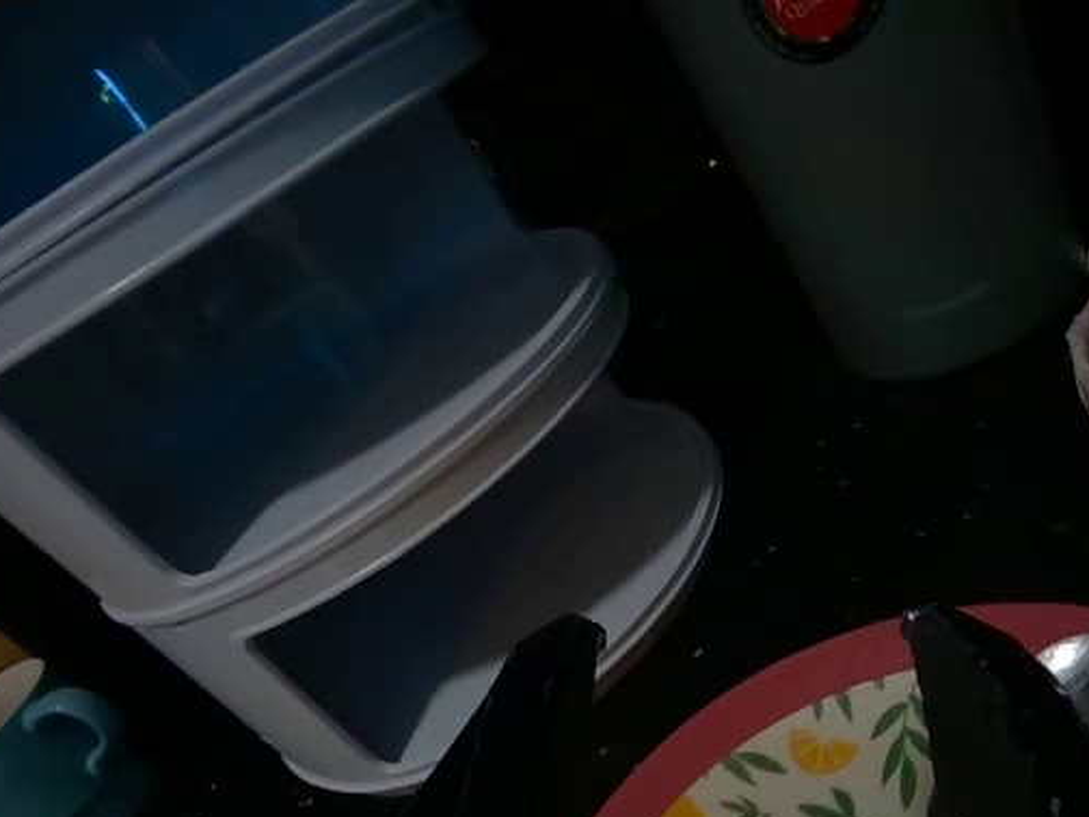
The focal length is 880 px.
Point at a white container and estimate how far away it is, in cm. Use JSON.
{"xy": [264, 346], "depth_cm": 39.2}
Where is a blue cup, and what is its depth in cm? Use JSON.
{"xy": [59, 787], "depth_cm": 39.1}
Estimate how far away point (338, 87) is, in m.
0.23
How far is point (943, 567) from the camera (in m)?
0.29
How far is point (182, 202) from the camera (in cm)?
21.8
